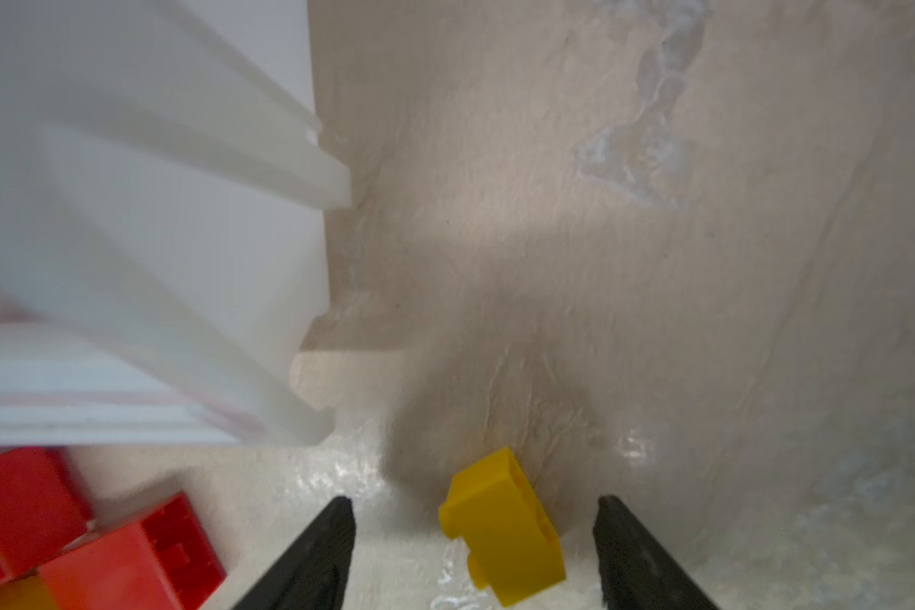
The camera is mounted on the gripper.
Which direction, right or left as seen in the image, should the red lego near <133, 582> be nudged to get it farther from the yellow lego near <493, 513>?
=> Left.
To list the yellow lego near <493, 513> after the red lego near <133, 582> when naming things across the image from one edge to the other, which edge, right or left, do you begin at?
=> Left.
